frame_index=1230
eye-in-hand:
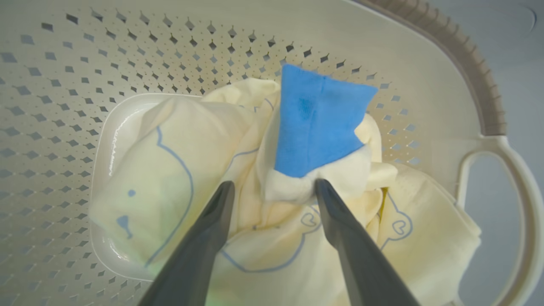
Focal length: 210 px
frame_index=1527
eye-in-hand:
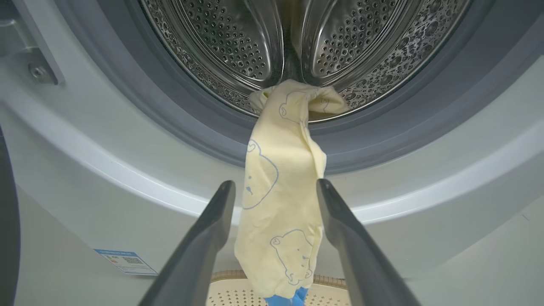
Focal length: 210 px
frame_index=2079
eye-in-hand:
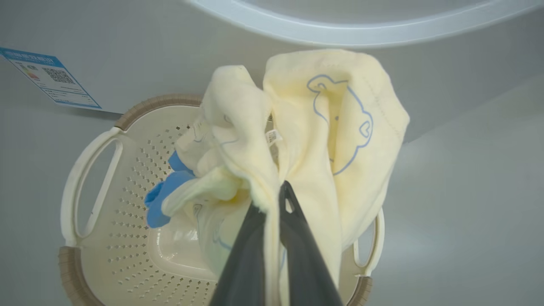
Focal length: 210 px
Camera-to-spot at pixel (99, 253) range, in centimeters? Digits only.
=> 16.1
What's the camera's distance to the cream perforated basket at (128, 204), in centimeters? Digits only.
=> 20.8
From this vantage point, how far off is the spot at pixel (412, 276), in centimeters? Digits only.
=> 36.1
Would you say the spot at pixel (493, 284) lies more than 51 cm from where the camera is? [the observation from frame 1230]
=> No
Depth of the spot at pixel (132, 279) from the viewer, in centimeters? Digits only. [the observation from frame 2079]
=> 18.8
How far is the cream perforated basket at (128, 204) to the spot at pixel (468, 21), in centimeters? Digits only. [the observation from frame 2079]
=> 34.2
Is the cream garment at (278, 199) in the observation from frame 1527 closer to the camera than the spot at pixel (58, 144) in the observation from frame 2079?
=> Yes
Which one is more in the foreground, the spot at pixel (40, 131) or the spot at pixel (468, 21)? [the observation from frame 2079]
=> spot at pixel (468, 21)
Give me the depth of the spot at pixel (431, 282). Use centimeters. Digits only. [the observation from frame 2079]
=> 36.9
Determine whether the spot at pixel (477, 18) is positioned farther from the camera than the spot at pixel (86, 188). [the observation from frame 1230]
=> Yes
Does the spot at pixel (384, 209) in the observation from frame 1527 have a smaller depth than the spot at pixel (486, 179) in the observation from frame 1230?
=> Yes
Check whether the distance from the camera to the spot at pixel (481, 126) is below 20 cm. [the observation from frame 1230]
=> Yes
